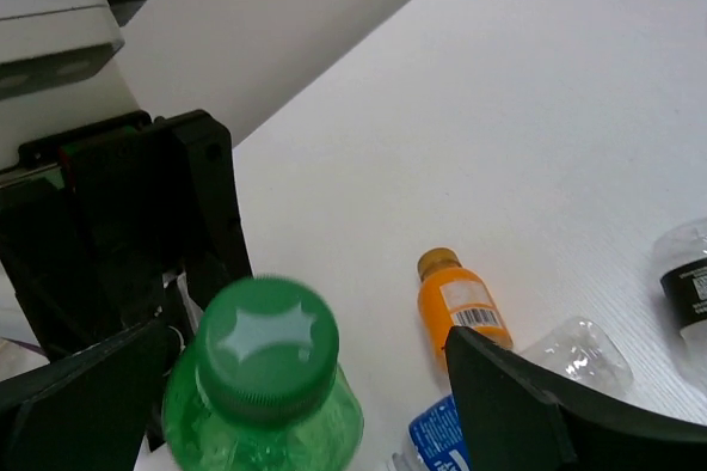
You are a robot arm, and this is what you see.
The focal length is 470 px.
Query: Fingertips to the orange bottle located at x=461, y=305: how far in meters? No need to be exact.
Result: 0.26 metres in a straight line.
